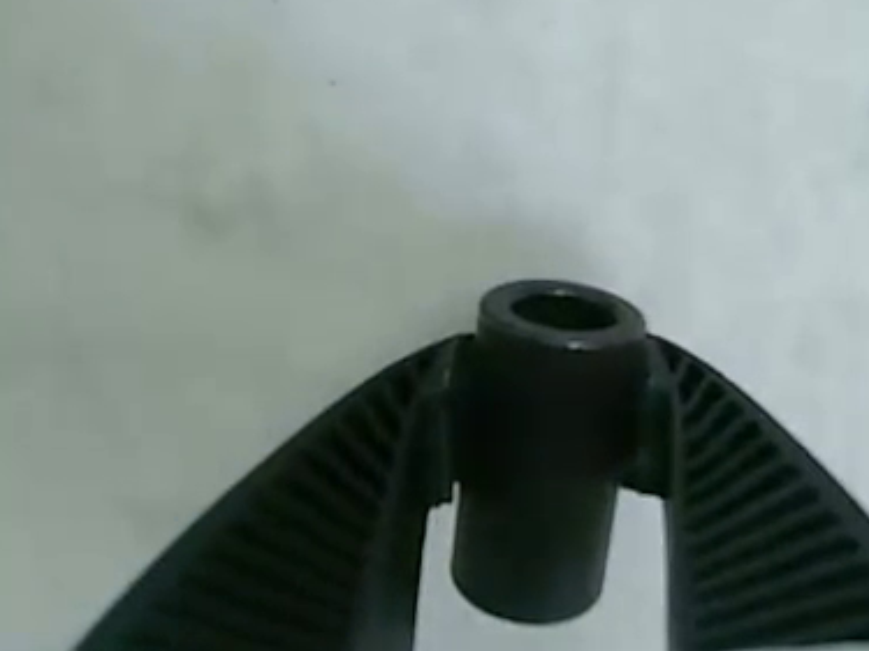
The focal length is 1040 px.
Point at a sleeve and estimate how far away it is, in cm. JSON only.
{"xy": [545, 469], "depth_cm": 11.4}
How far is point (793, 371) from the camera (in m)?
0.14
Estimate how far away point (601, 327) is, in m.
0.12
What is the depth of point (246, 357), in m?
0.13
